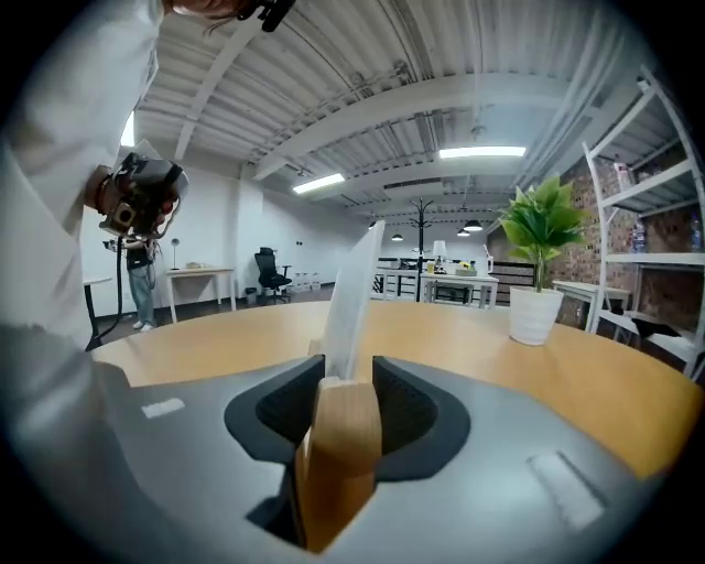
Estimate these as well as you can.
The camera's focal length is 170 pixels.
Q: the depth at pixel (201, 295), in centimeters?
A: That's 268.4 centimeters.
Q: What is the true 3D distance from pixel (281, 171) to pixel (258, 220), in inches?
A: It comes to 53.9 inches.
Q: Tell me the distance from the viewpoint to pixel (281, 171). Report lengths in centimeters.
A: Around 348.4 centimeters.
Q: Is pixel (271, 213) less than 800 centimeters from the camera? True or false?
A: True.
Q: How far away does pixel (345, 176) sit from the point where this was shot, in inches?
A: It's 152.9 inches away.
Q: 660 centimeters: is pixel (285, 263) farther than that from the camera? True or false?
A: False.
